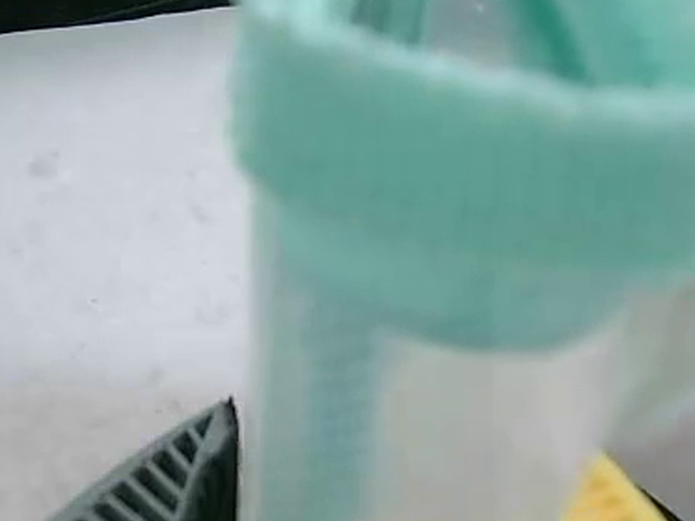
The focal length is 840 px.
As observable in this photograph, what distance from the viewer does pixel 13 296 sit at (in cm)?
31.3

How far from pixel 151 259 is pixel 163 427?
8.2 cm

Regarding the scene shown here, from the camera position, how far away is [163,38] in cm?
45.7

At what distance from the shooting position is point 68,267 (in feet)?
1.076

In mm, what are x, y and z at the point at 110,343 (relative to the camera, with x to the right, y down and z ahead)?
(-87, 30, 303)

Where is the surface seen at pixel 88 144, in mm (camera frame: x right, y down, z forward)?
(-120, -54, 385)

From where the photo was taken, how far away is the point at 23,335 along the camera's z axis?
30.0 cm

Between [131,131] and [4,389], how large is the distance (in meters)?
0.156

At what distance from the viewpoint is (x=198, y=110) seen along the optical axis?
0.413 m

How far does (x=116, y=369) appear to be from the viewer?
0.966ft

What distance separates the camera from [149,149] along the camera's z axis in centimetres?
38.6

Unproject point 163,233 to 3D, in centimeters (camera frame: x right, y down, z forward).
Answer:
(-7.7, -1.1, 34.8)

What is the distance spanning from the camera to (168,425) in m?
0.279

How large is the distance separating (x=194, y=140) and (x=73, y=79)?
78 mm

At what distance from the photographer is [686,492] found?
0.541ft
